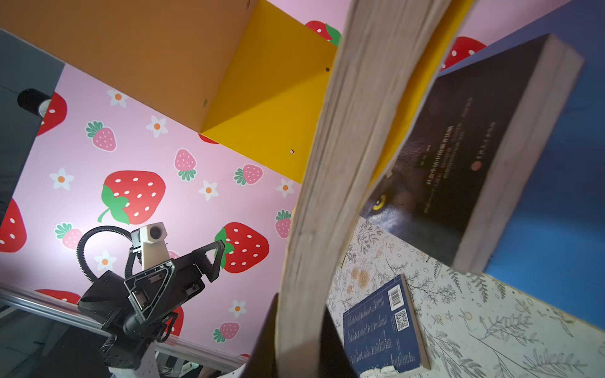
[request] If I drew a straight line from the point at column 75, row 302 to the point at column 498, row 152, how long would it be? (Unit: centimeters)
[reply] I get 107.1 cm.
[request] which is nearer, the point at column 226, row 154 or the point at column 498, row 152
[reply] Going with the point at column 498, row 152.
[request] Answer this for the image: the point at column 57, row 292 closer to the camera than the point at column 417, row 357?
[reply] No.
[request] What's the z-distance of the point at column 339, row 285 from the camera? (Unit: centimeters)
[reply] I'd say 56.0 cm.
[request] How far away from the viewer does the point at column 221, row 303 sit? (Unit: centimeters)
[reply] Roughly 74.7 cm from the viewpoint.
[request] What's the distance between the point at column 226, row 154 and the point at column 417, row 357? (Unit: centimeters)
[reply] Around 71.3 cm, point to point.
